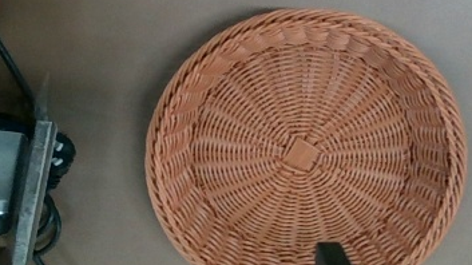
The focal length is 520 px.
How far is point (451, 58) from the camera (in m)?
0.50
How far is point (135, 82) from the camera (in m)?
0.52
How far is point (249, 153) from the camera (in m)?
0.52
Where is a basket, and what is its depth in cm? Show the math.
Position in the image: (308, 129)
Edge pixels: (146, 158), (464, 158)
Apparent size = 464 - 146 = 318 px
Physical size ~ 29.0 cm
Distance = focal length * physical size / apparent size = 520 * 29.0 / 318 = 47.4 cm
